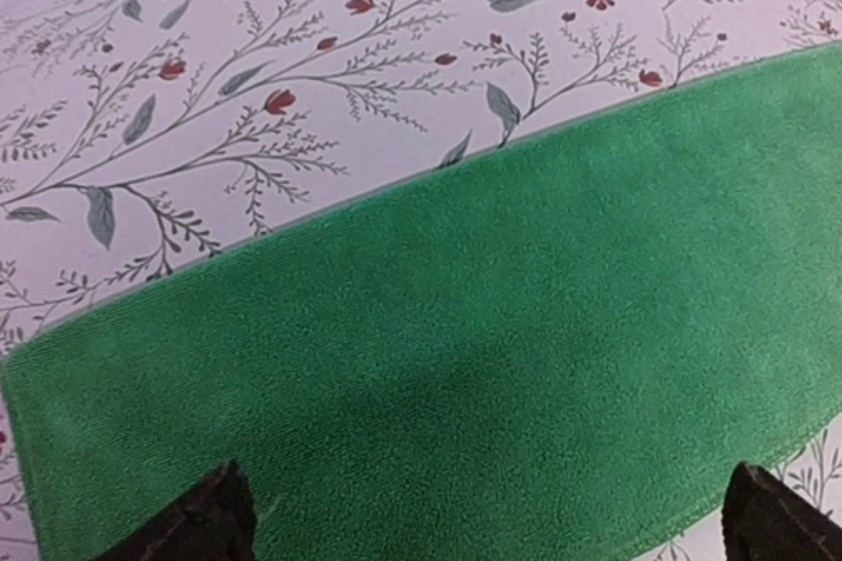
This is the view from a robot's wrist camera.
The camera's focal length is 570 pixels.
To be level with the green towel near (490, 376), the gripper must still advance 7.8 cm.
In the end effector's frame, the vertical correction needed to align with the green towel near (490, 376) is 3.7 cm down.
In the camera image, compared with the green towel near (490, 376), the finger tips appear lower.
